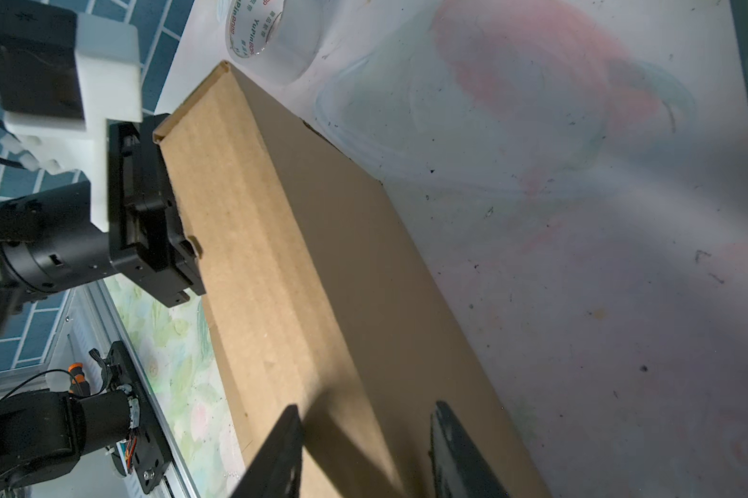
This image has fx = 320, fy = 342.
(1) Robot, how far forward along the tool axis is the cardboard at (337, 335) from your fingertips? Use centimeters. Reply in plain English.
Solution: The along-axis distance from the fingertips to the cardboard at (337, 335) works out to 1.3 cm.
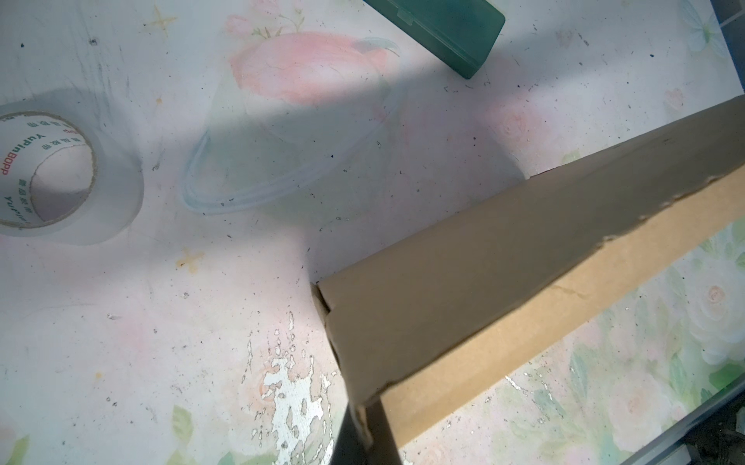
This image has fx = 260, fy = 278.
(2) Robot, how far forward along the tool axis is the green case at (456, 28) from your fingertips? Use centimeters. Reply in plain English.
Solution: The along-axis distance from the fingertips to the green case at (456, 28) works out to 30.3 cm.
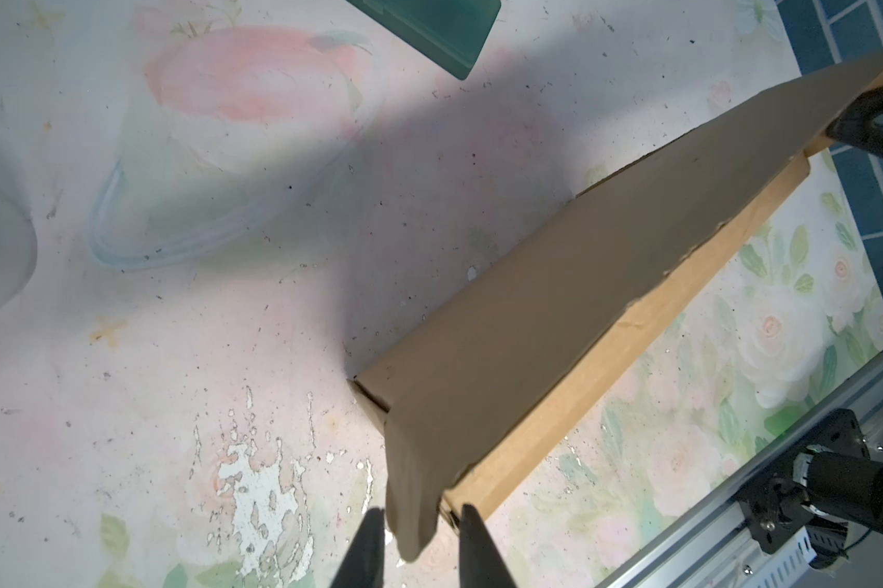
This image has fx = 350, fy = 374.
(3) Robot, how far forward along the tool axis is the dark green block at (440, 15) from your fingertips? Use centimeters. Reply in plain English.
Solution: The along-axis distance from the fingertips to the dark green block at (440, 15) works out to 32.9 cm.
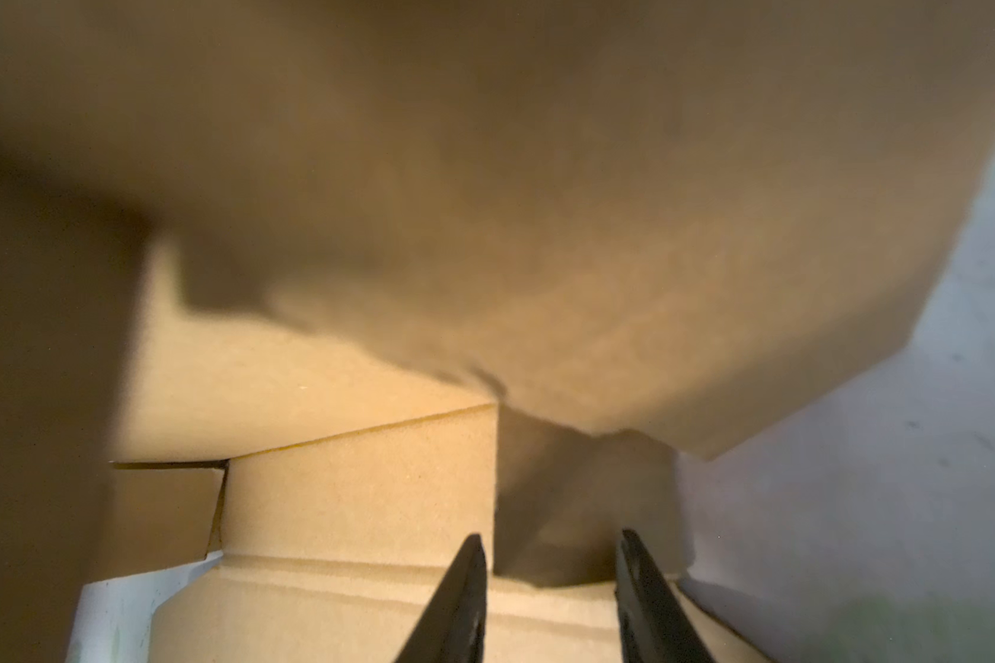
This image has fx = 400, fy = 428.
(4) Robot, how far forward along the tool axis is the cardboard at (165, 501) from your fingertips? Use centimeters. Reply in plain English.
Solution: The along-axis distance from the fingertips to the cardboard at (165, 501) works out to 9.2 cm.
